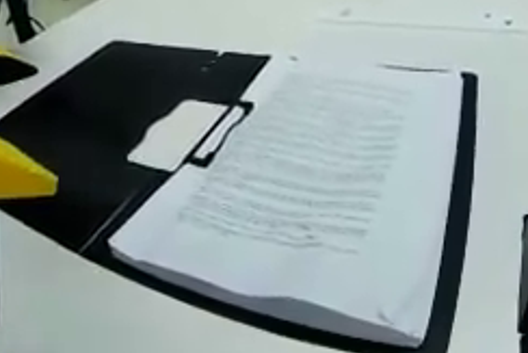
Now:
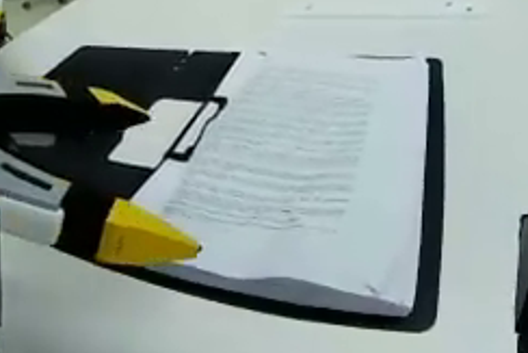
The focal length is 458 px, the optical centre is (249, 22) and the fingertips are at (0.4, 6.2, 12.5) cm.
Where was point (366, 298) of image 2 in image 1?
[378, 327]
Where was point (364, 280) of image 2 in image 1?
[378, 307]
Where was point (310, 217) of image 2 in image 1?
[329, 235]
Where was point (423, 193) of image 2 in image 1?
[447, 216]
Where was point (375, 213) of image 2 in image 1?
[397, 235]
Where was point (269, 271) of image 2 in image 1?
[281, 290]
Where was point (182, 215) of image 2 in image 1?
[196, 224]
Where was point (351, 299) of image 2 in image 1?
[362, 327]
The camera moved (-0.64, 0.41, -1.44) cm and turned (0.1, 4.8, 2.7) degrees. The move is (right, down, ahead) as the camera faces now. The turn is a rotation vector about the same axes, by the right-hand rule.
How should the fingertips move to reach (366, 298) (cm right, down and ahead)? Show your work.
In image 1: (378, 327)
Lens distortion: too large to triangulate
Depth by eye ≈ 22.1 cm
Right of the camera ≈ 6.7 cm
Down from the camera ≈ 15.8 cm
From the fingertips = (right, down, depth) - fingertips = (6.7, 15.8, 22.1) - (0.4, 6.2, 12.5) = (6.3, 9.6, 9.6) cm
Between the fingers? no
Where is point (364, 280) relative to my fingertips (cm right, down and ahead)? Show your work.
In image 1: (378, 307)
Lens distortion: too large to triangulate
Depth by eye ≈ 23.4 cm
Right of the camera ≈ 6.8 cm
Down from the camera ≈ 15.3 cm
From the fingertips = (right, down, depth) - fingertips = (6.8, 15.3, 23.4) - (0.4, 6.2, 12.5) = (6.4, 9.1, 10.9) cm
Between the fingers? no
